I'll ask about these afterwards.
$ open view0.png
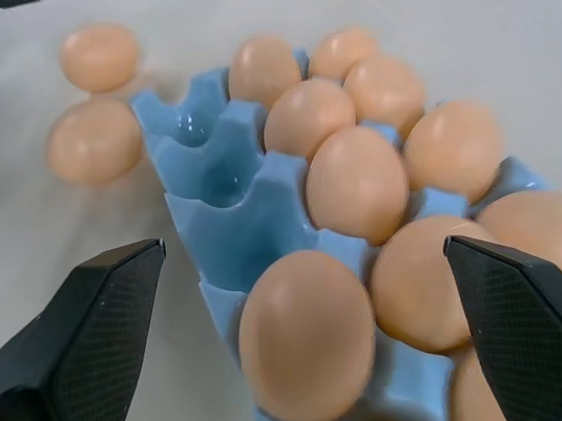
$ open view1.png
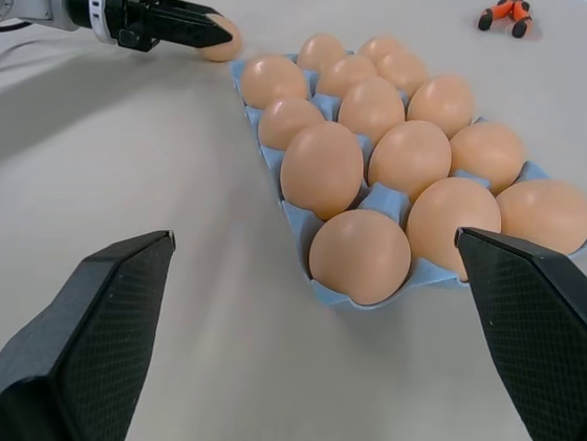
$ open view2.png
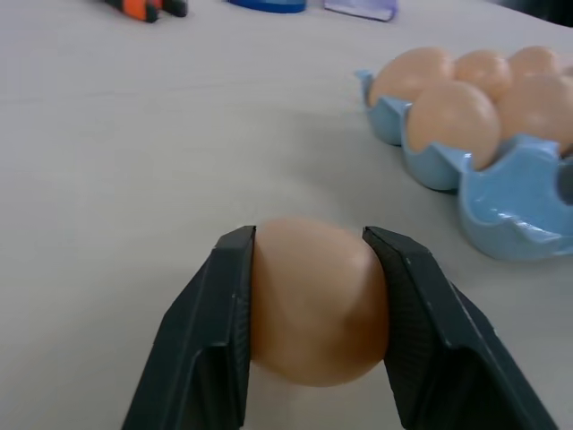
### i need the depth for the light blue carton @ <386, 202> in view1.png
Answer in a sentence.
Relative to the camera, the light blue carton @ <386, 202> in view1.png sits at a depth of 0.196 m.

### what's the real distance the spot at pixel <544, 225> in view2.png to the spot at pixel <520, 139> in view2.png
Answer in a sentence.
The vector from the spot at pixel <544, 225> in view2.png to the spot at pixel <520, 139> in view2.png has a length of 0.039 m.

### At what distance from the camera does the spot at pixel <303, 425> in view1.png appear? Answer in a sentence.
The depth of the spot at pixel <303, 425> in view1.png is 0.153 m.

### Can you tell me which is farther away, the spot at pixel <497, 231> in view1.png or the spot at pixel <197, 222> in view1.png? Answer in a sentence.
Of the spot at pixel <497, 231> in view1.png and the spot at pixel <197, 222> in view1.png, the one with the larger depth is the spot at pixel <197, 222> in view1.png.

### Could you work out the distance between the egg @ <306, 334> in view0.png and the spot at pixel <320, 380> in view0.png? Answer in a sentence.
The spot at pixel <320, 380> in view0.png lies at a distance from the egg @ <306, 334> in view0.png of about 0.014 m.

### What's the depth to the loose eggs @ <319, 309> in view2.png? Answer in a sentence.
The loose eggs @ <319, 309> in view2.png has a depth from the camera of 0.077 m.

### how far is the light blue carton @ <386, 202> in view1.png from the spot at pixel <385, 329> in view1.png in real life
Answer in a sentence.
A straight line from the spot at pixel <385, 329> in view1.png to the light blue carton @ <386, 202> in view1.png would be 0.058 m long.

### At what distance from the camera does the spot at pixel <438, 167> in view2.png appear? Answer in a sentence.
The distance from the camera to the spot at pixel <438, 167> in view2.png is 0.159 m.

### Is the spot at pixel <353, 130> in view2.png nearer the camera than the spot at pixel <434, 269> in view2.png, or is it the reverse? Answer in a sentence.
Between the spot at pixel <353, 130> in view2.png and the spot at pixel <434, 269> in view2.png, the lens is nearest to the spot at pixel <434, 269> in view2.png.

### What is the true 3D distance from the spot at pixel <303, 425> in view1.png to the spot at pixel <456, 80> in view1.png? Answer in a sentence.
distance from the spot at pixel <303, 425> in view1.png to the spot at pixel <456, 80> in view1.png is roughly 0.218 m

